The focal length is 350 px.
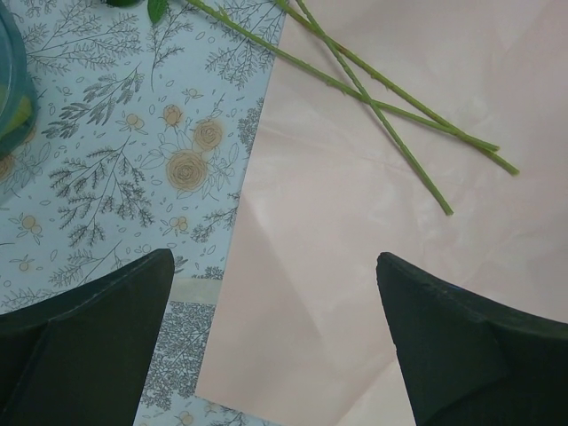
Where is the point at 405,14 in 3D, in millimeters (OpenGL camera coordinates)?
(131, 206, -353)

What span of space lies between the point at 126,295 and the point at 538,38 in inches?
18.25

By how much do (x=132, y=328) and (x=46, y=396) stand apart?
0.04 metres

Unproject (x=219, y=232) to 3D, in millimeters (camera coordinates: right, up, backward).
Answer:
(-56, -16, -343)

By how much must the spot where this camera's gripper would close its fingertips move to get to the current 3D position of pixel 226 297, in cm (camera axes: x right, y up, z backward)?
(-4.8, -6.2, -19.3)

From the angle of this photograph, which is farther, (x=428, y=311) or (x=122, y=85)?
(x=122, y=85)

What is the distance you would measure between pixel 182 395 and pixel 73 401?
0.30 meters

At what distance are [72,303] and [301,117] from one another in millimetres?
295

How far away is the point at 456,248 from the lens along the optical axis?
360mm

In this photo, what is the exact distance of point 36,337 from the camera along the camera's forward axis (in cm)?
6.6

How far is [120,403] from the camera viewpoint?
4.00 inches

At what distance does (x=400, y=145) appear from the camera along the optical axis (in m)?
0.35

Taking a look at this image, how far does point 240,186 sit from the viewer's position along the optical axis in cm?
34.4

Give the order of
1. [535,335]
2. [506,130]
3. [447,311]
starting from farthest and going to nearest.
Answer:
[506,130]
[447,311]
[535,335]

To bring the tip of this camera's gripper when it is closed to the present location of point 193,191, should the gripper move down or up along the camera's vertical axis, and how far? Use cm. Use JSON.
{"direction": "up", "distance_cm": 4.2}

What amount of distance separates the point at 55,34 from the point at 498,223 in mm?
481

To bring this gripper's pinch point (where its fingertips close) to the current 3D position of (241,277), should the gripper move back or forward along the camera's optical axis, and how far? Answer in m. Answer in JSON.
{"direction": "forward", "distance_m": 0.194}

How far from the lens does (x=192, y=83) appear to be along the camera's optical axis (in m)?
0.34

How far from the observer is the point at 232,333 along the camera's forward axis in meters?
0.34

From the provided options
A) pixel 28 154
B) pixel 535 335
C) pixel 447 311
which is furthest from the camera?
pixel 28 154

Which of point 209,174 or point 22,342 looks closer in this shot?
point 22,342

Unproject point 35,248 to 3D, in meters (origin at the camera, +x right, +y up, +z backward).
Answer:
(-0.232, -0.031, -0.330)

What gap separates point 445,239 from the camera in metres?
0.36

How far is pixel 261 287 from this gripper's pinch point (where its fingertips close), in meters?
0.20

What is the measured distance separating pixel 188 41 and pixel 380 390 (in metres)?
0.40

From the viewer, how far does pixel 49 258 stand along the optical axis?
331 mm

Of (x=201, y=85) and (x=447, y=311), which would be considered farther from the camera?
(x=201, y=85)
